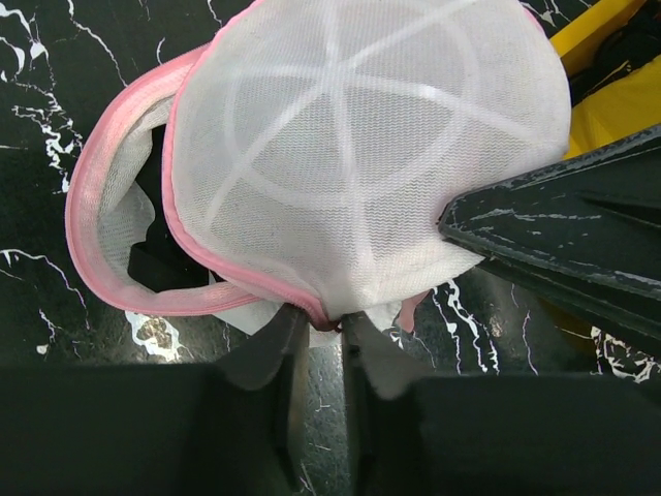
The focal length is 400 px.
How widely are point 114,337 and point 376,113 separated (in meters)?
0.212

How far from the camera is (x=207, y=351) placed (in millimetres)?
250

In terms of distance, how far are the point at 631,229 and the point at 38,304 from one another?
0.285 m

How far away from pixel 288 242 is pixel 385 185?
0.034 m

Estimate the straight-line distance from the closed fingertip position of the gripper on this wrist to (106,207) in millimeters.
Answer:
119

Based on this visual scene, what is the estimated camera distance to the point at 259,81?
0.418 feet

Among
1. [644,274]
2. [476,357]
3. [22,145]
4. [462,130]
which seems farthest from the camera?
[476,357]

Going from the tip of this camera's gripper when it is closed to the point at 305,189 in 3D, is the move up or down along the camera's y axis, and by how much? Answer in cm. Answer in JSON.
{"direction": "up", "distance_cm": 3.8}

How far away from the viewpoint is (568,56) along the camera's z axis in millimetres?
226

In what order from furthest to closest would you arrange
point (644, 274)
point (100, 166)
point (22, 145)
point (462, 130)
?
point (22, 145) > point (100, 166) > point (462, 130) > point (644, 274)

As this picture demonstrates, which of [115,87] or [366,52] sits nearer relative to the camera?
[366,52]

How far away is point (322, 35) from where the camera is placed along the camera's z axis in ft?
0.412

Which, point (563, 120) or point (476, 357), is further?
point (476, 357)

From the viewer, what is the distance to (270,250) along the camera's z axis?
0.126 meters

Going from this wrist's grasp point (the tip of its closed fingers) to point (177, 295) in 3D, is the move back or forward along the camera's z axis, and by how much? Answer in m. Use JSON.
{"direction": "forward", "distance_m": 0.022}

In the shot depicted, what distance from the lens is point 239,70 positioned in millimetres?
133

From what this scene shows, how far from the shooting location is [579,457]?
0.030m

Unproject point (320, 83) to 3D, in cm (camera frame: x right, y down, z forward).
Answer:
(-0.3, -5.1, 12.0)

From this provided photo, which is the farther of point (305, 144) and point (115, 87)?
point (115, 87)

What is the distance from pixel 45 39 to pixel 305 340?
0.253 meters

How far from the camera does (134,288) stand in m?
0.174

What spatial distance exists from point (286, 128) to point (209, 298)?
80mm

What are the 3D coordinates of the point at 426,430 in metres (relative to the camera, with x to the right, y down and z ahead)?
(0.008, 0.015, 0.034)

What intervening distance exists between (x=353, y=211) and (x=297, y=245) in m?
0.020

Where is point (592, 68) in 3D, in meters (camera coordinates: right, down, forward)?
(0.163, -0.115, 0.249)

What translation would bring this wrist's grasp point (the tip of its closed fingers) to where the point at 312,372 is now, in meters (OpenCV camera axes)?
(-0.011, 0.059, 0.111)

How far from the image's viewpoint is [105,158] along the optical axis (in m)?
0.182
